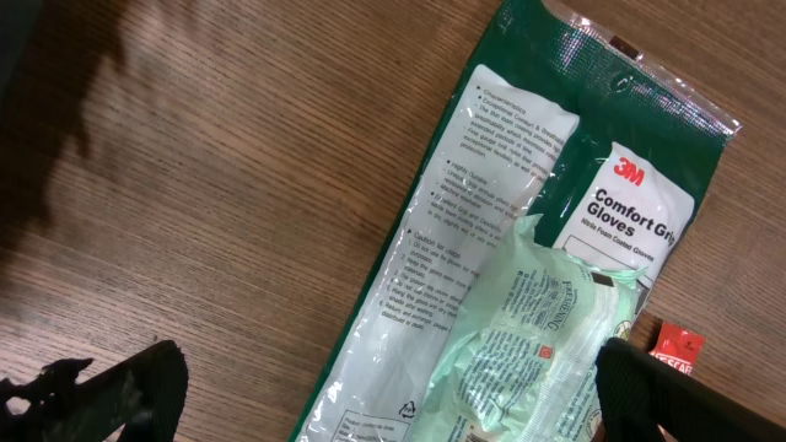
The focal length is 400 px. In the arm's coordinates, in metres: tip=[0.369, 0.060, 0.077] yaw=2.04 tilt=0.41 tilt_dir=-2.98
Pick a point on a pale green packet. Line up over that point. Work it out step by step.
Pale green packet: pixel (547, 306)
Spot straight below the gripper: (368, 283)
Error right in the picture ≈ 0.065 m
Error up in the picture ≈ -0.002 m
Picture right, in the arm's axes = (cos(yaw), sin(yaw)) = (cos(2.04), sin(2.04)) = (-0.452, 0.892)
Picture up, in the arm's axes = (-sin(yaw), cos(yaw)) = (-0.892, -0.452)
Move = error right × picture right + error up × picture up = 0.065 × (-0.452, 0.892) + (-0.002) × (-0.892, -0.452) = (-0.028, 0.059) m
New position = tip + move = (0.369, 0.060) + (-0.028, 0.059) = (0.341, 0.119) m
Distance to move = √((-0.028)² + 0.059²) = 0.065 m
Lined up before the move (within 0.02 m)? 0.065 ≥ 0.02, so no
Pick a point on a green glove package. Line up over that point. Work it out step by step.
Green glove package: pixel (580, 140)
Spot straight below the gripper: (368, 283)
Error right in the picture ≈ 0.095 m
Error up in the picture ≈ 0.066 m
Picture right, in the arm's axes = (cos(yaw), sin(yaw)) = (cos(2.04), sin(2.04)) = (-0.452, 0.892)
Picture up, in the arm's axes = (-sin(yaw), cos(yaw)) = (-0.892, -0.452)
Move = error right × picture right + error up × picture up = 0.095 × (-0.452, 0.892) + 0.066 × (-0.892, -0.452) = (-0.102, 0.055) m
New position = tip + move = (0.369, 0.060) + (-0.102, 0.055) = (0.267, 0.115) m
Distance to move = √((-0.102)² + 0.055²) = 0.116 m
Lined up before the move (within 0.02 m)? 0.116 ≥ 0.02, so no
